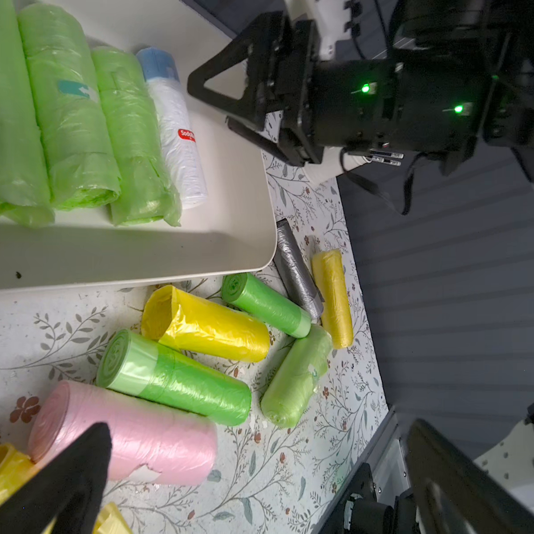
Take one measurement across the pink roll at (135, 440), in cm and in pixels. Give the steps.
Actual span ≈ 13.4 cm
Endpoints: (37, 417), (214, 459)
Span in pixels = √((214 − 37)² + (459 − 417)²) = 182 px
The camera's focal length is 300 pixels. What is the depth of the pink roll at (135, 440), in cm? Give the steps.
Depth = focal length × actual span / span in pixels = 300 × 13.4 / 182 = 22.1 cm
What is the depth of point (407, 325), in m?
0.687
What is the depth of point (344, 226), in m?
0.708
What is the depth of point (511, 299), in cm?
57.1
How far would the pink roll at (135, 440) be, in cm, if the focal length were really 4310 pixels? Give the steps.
Depth = focal length × actual span / span in pixels = 4310 × 13.4 / 182 = 317.3 cm
